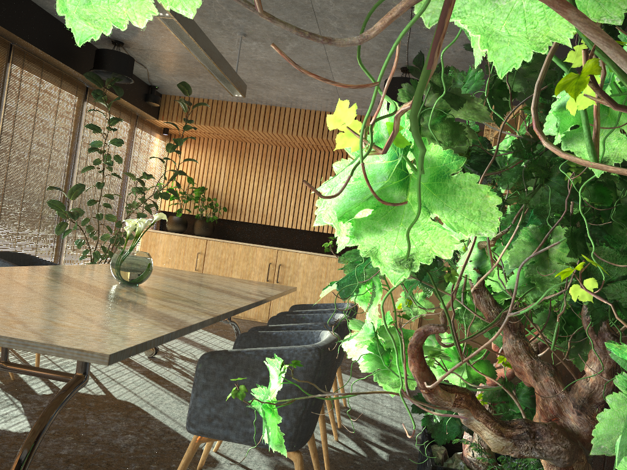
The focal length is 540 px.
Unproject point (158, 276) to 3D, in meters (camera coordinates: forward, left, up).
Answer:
(4.82, 1.37, -0.37)

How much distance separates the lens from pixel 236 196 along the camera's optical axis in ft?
32.2

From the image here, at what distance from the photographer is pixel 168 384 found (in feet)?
15.7

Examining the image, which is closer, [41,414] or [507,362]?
[507,362]

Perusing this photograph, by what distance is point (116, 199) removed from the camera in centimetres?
861

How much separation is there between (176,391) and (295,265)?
457 cm

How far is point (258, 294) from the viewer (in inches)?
174

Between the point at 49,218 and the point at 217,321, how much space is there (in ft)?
15.5

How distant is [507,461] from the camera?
55.8 inches

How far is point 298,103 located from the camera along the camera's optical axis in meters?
8.26

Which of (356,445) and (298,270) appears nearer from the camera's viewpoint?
(356,445)

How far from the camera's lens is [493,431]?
30.9 inches

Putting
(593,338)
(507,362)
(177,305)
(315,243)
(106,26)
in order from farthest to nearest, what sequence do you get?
(315,243) → (177,305) → (507,362) → (593,338) → (106,26)

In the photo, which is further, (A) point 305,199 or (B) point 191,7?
(A) point 305,199

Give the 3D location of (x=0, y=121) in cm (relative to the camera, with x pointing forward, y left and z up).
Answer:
(577, 333, 121)

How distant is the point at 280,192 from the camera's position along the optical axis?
9695 mm

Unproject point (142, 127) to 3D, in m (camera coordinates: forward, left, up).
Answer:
(8.91, 2.80, 1.76)

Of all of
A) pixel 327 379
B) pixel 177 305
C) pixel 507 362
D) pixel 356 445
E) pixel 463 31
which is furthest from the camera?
pixel 463 31

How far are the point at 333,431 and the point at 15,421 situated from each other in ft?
6.96

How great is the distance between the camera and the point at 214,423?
2549 millimetres

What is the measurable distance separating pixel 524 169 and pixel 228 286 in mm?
4259

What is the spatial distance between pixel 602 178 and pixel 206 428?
2.16 metres

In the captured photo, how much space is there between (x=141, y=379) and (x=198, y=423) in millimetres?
2486
